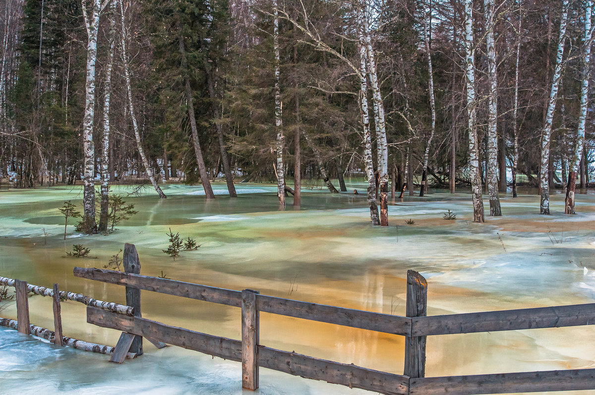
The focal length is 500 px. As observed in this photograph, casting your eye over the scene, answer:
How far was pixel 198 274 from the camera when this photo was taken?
1094 cm

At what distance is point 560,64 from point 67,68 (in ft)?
135

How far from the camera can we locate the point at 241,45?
139 ft

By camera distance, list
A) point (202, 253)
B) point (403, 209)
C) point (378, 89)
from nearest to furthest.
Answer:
1. point (202, 253)
2. point (378, 89)
3. point (403, 209)

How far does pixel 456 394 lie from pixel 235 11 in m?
50.5

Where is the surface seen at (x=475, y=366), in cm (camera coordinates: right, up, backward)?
(218, -208, -612)

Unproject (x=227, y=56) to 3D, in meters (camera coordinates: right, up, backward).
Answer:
(-4.71, 9.45, -33.47)

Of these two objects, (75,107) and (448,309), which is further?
(75,107)

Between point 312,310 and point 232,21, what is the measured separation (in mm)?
35045

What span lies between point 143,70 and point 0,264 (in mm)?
29898

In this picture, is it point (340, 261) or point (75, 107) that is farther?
point (75, 107)

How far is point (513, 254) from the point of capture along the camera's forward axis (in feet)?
40.5

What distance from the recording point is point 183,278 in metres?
10.5

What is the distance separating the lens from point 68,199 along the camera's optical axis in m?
31.0

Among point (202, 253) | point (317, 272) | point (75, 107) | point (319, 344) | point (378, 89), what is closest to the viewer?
point (319, 344)

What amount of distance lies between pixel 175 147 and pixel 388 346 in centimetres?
2921

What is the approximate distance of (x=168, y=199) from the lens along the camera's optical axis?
32906 millimetres

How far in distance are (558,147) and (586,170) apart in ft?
44.6

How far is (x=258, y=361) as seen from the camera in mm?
5082

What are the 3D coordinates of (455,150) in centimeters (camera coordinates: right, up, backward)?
(1166, 347, -3669)

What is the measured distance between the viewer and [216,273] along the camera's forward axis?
1102cm

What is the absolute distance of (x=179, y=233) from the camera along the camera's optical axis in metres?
17.0

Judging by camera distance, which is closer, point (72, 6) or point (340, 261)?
point (340, 261)
